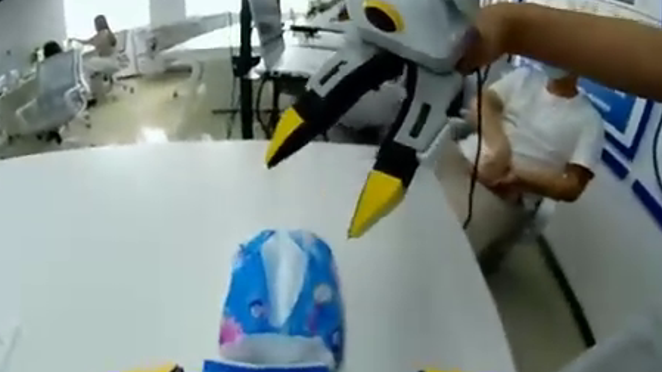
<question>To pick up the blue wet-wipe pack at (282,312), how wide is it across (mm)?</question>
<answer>Close to 100mm.</answer>
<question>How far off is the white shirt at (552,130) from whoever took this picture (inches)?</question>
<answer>It's 28.8in away.</answer>
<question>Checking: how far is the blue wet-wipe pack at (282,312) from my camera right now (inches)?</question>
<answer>I'd say 9.6in.</answer>
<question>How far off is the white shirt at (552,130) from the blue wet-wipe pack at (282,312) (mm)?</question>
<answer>approx 1033mm</answer>
